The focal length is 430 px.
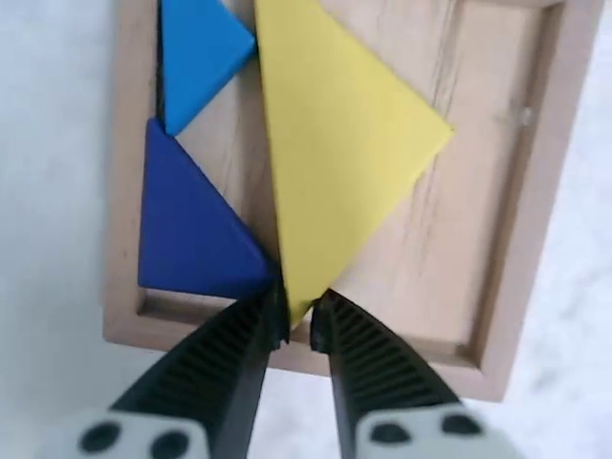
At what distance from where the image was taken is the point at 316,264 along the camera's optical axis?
12.6cm

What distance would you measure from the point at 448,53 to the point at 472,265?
60 mm

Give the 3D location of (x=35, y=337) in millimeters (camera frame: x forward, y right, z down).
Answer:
(139, -91, 35)

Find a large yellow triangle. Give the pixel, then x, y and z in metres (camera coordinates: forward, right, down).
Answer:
(335, 154), at (0.121, 0.005, -0.021)

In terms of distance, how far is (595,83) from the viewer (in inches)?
4.58

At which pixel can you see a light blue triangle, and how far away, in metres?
(196,54), 0.118 metres

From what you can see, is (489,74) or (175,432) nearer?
(175,432)

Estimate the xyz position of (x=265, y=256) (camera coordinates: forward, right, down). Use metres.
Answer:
(0.132, -0.016, 0.008)

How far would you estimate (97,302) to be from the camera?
13.6 centimetres

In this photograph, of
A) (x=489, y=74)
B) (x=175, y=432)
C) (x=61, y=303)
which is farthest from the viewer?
(x=61, y=303)

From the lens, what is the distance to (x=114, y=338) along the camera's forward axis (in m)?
0.136

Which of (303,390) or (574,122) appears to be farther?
(303,390)

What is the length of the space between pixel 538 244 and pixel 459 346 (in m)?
0.038

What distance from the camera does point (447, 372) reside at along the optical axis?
0.131 metres

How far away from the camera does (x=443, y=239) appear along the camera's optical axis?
0.127 m

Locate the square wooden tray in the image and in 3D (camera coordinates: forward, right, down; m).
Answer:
(516,239), at (0.122, 0.056, 0.003)

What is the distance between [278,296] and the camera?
0.402ft

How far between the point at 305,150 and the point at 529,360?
0.302 ft

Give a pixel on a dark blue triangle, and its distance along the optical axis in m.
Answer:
(186, 235), 0.130 m

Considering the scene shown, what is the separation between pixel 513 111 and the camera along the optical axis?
116 millimetres

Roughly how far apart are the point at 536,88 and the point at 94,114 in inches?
4.92
